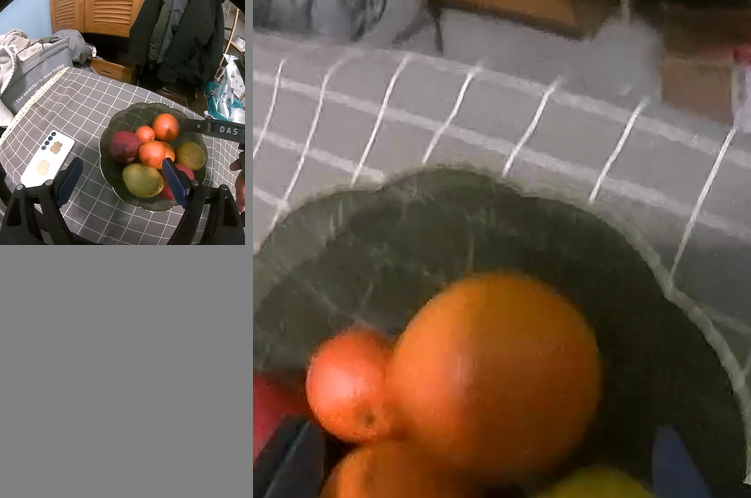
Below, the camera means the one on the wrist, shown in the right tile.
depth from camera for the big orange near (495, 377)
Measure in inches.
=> 6.3 inches, roughly.
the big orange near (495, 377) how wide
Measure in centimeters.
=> Somewhere near 6.5 centimeters.
